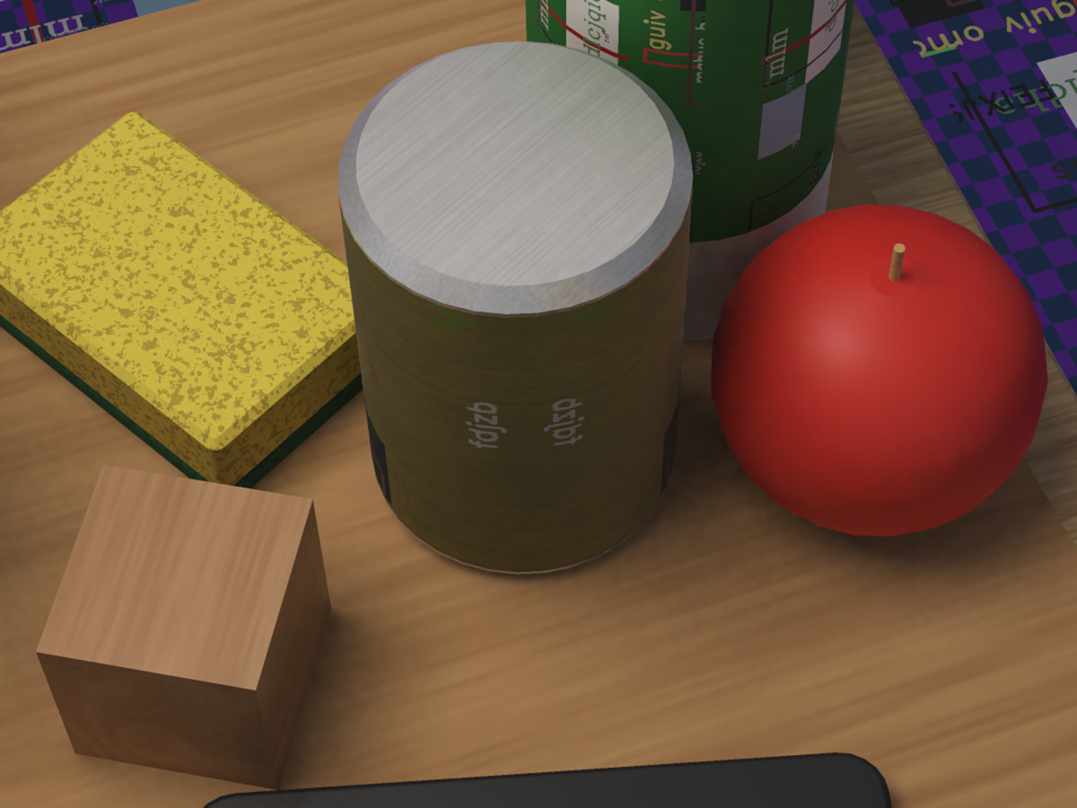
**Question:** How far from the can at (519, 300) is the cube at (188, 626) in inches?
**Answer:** Approximately 4.0 inches.

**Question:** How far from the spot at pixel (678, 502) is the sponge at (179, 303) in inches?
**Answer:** Approximately 5.1 inches.

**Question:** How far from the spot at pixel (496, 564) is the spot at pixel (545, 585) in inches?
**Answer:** Approximately 0.5 inches.

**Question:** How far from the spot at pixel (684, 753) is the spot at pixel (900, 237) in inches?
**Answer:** Approximately 4.9 inches.

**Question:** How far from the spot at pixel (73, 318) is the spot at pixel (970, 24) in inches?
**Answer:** Approximately 42.5 inches.

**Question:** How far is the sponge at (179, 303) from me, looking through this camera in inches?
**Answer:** Approximately 22.8 inches.

